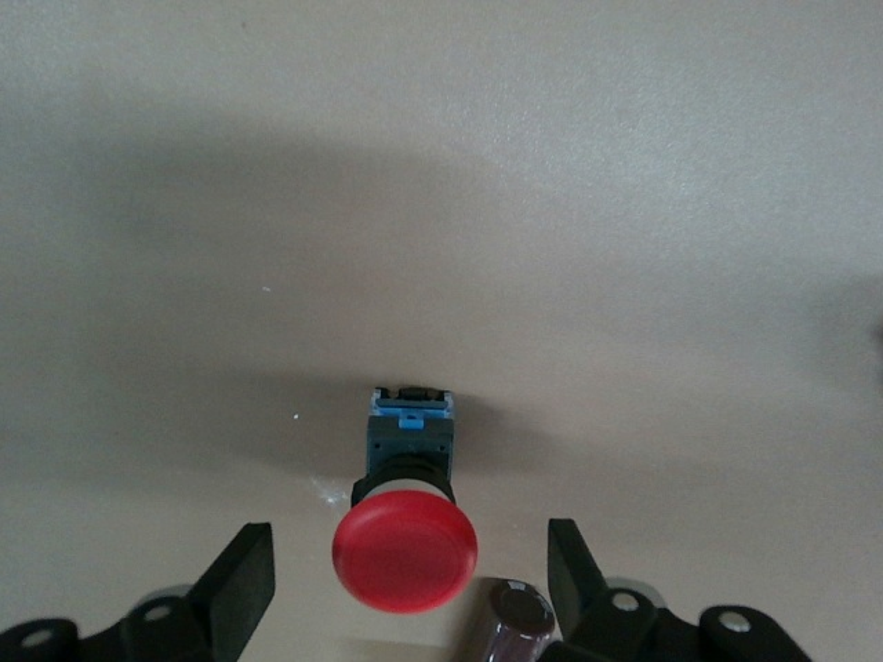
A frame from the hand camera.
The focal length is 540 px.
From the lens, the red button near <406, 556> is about 5 in away.
